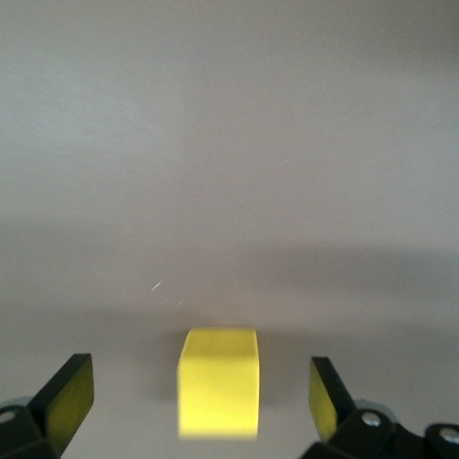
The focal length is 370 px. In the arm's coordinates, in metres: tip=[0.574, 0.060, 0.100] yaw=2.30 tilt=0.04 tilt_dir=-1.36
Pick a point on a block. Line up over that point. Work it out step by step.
Block: pixel (219, 368)
Going straight down, the gripper lands at: (217, 300)
Gap right in the picture ≈ 0.002 m
Gap up in the picture ≈ -0.029 m
Picture right, in the arm's axes = (cos(yaw), sin(yaw)) = (cos(2.30), sin(2.30)) = (-0.666, 0.746)
Picture up, in the arm's axes = (-sin(yaw), cos(yaw)) = (-0.746, -0.666)
Move = gap right · picture right + gap up · picture up = 0.002 · (-0.666, 0.746) + (-0.029) · (-0.746, -0.666) = (0.020, 0.021) m
Goal = tip + move = (0.574, 0.060) + (0.020, 0.021) = (0.594, 0.081) m
Distance to move = √(0.020² + 0.021²) = 0.029 m
Lined up to begin with (within 0.02 m)? 0.029 ≥ 0.02, so no
